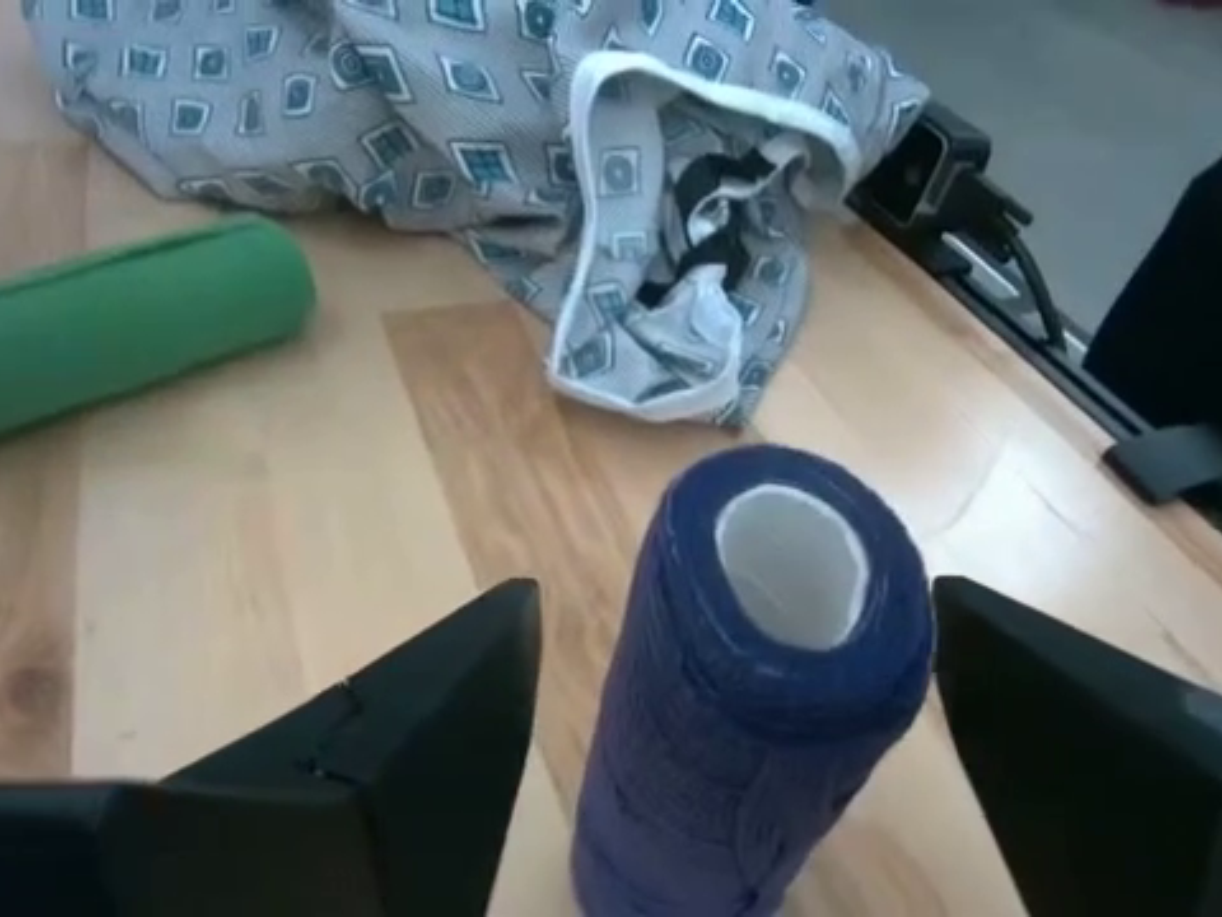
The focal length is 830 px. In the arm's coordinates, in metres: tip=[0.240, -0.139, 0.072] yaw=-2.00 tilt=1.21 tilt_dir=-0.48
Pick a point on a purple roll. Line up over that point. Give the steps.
Purple roll: at (757, 676)
Where the gripper would land: (748, 610)
Error right in the picture ~ -0.003 m
Error up in the picture ~ -0.021 m
Picture right, in the arm's axes = (cos(yaw), sin(yaw)) = (cos(-2.00), sin(-2.00)) = (-0.416, -0.909)
Picture up, in the arm's axes = (-sin(yaw), cos(yaw)) = (0.909, -0.416)
Move = error right * picture right + error up * picture up = -0.003 * (-0.416, -0.909) + (-0.021) * (0.909, -0.416) = (-0.018, 0.011) m
Target = tip + move = (0.240, -0.139) + (-0.018, 0.011) = (0.222, -0.128) m
Length of the move = sqrt((-0.018)**2 + 0.011**2) = 0.021 m
Already lined up (within 0.02 m)? 0.021 >= 0.02, so no
